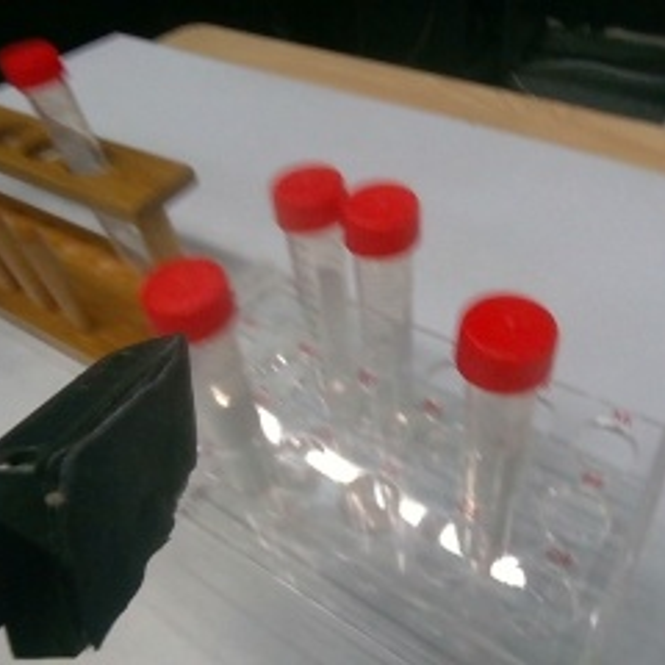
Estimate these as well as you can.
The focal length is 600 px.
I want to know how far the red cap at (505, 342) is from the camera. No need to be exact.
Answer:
About 5 inches.
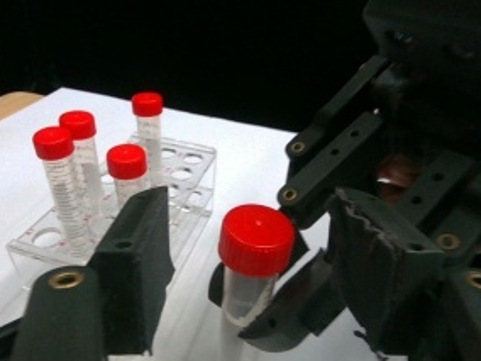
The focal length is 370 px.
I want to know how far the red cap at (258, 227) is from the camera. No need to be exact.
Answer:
About 4 inches.
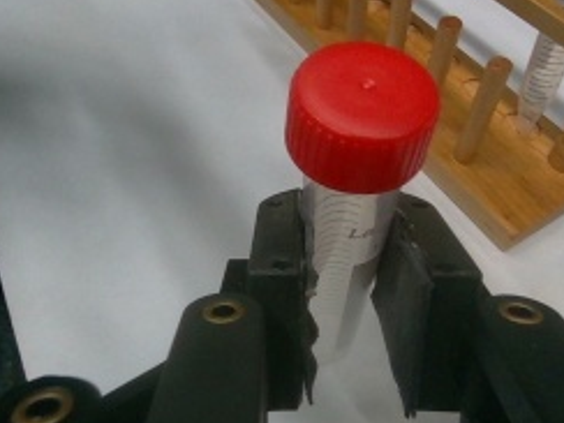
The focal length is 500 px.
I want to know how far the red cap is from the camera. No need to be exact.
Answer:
About 3 inches.
